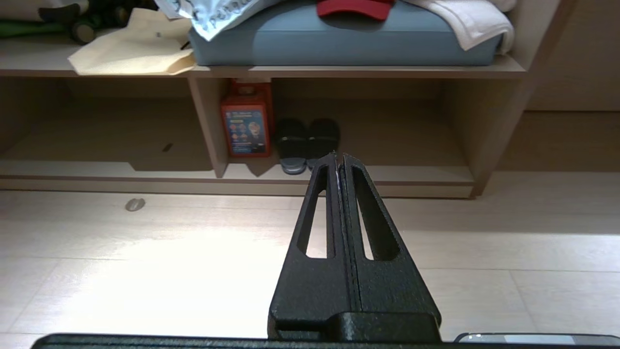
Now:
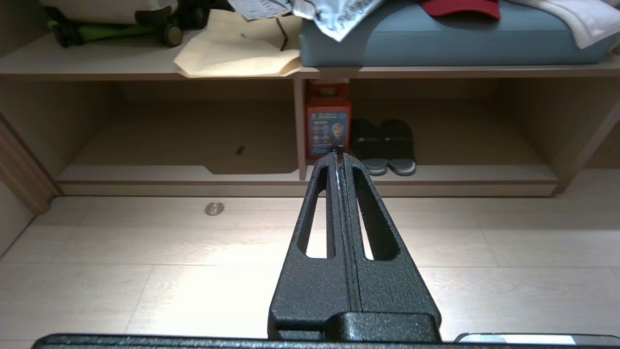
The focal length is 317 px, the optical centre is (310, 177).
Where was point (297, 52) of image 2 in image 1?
[190, 51]
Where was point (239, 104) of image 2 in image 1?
[179, 102]
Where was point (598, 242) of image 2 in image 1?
[505, 245]
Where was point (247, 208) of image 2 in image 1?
[166, 205]
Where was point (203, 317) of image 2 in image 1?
[95, 310]
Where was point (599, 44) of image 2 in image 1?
[484, 46]
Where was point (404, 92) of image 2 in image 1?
[343, 93]
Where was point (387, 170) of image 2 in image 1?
[305, 170]
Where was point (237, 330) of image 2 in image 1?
[124, 323]
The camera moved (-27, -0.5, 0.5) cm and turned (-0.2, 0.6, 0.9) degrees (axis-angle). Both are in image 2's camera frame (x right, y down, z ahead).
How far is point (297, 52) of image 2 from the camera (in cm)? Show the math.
Same point in image 1: (190, 51)
Lens distortion: small
Corrected for the turn = (190, 51) rotated by (0.2, -0.6, -0.9) degrees = (184, 51)
Parallax in x = 184 - 297 = -113 px
Pixels from centre = 184 - 310 = -126 px
Depth = (focal length × move right - pixels from centre × move ahead) / parallax = (317 × (-27) - (-126) × 0.5) / (-113) = (-8559 - (-63)) / (-113) = -8496 / (-113) = 75.2 cm
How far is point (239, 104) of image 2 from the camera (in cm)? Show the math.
Same point in image 1: (179, 102)
Lens distortion: small
Corrected for the turn = (179, 102) rotated by (0.2, -0.6, -0.9) degrees = (174, 103)
Parallax in x = 174 - 239 = -65 px
Pixels from centre = 174 - 310 = -136 px
Depth = (focal length × move right - pixels from centre × move ahead) / parallax = (317 × (-27) - (-136) × 0.5) / (-65) = (-8559 - (-68)) / (-65) = -8491 / (-65) = 130.6 cm
